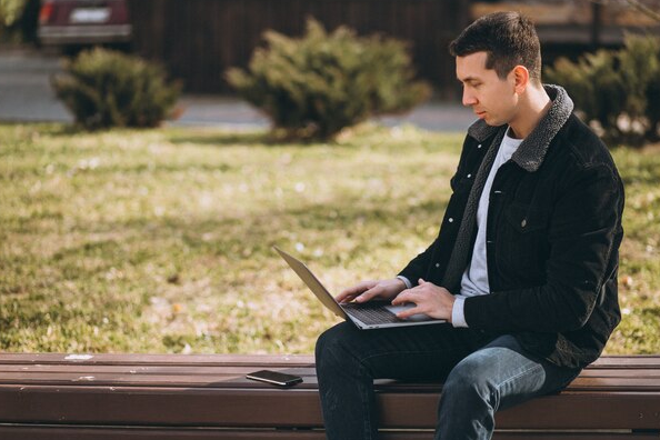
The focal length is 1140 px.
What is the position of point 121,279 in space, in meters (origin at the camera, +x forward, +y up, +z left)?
(6.37, -0.33, 1.17)

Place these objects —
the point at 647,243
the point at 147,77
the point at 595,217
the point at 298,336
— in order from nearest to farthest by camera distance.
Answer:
the point at 595,217, the point at 298,336, the point at 647,243, the point at 147,77

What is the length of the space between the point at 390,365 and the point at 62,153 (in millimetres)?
7520

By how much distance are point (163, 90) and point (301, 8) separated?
16.3 ft

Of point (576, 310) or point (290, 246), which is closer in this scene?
point (576, 310)

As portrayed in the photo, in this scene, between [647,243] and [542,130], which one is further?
[647,243]

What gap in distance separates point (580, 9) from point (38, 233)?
1027 centimetres

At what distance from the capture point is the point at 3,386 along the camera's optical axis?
358cm

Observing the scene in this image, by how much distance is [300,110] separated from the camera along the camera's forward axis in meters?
11.6

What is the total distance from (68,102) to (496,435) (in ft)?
32.5

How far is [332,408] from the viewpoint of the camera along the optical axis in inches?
127

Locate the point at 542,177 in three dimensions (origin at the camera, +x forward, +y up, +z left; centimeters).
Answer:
(324, 12, -61)

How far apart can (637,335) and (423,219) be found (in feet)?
8.51

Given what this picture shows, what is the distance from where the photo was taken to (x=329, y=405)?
3.23 metres

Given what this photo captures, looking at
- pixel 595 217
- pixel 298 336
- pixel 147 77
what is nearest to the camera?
pixel 595 217

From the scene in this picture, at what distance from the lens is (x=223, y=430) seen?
346cm

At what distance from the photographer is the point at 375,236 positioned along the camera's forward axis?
7253 millimetres

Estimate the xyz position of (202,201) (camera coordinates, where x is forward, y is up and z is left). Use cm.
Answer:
(843, 14, 94)

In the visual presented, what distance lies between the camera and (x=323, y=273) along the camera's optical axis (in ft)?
21.0

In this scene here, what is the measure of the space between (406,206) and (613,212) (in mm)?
5029

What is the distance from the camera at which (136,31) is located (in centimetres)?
1675

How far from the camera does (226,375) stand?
11.8 ft

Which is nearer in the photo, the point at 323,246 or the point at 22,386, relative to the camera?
the point at 22,386
